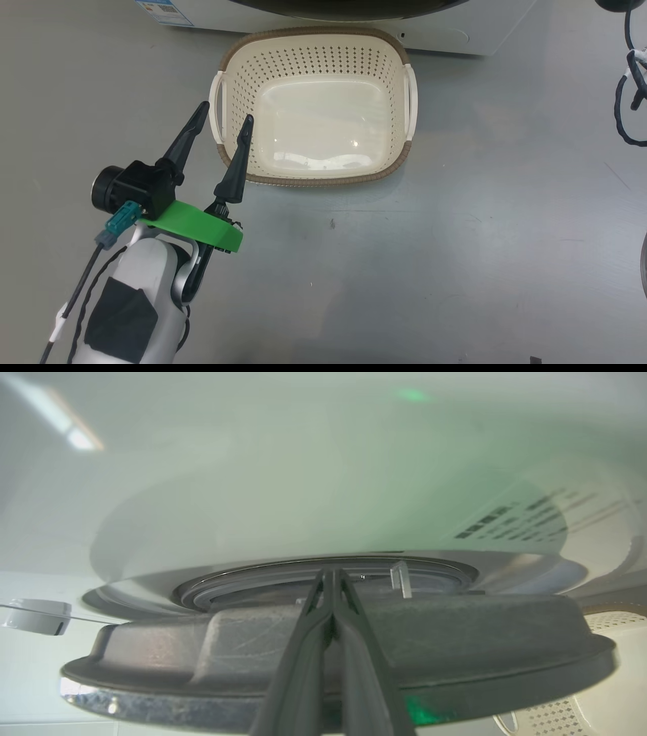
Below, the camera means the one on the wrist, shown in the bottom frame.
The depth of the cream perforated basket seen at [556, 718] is 37 cm.
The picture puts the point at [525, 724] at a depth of 37 cm.
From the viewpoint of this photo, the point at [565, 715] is 37 cm away.
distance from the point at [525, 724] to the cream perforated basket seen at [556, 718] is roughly 5 cm
